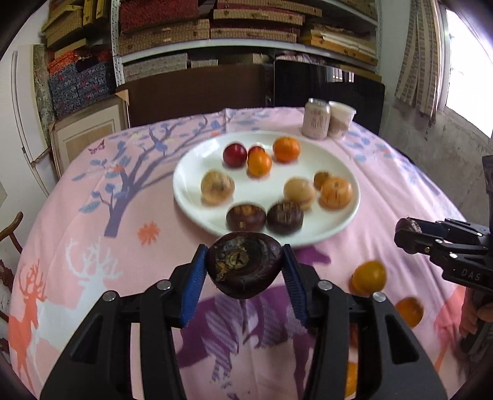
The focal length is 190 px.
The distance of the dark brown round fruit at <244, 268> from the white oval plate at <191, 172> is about 197 mm.
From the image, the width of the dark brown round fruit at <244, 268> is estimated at 44 mm.
